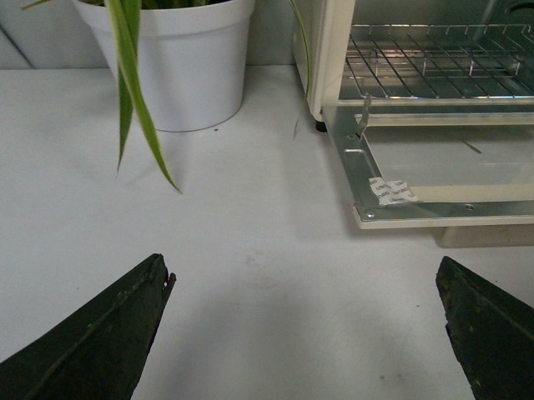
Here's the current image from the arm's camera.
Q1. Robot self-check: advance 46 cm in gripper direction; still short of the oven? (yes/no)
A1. no

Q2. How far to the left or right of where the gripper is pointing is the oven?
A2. right by 14.4 cm

